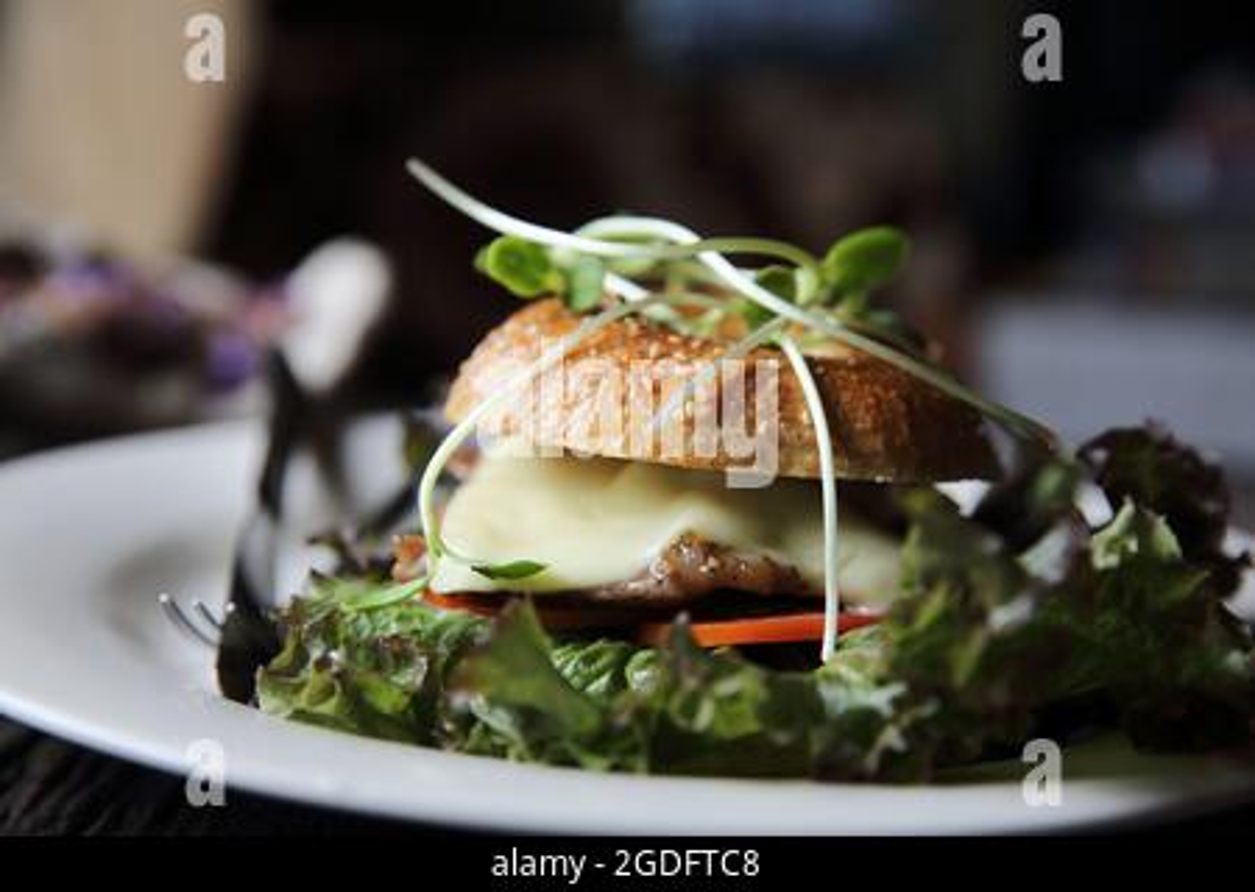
Find the distance between the sesame seed bun and the camera. Answer in mm. Digits only.
540

What's the distance from my viewpoint to the grilled steak slice at pixel [662, 575]? Answer in mm. Digits only.
541

How far does the melted white cheese lie from the point of view of this shot? Answer in mm. Digits only.
553

What's the depth of the spot at pixel [765, 600] in this frame? Answer in mm. Digits only.
557

In three-dimensional space, how far apart are the melted white cheese at pixel [640, 528] and the spot at pixel [765, 600]? Answer in mm. Digits only.
29

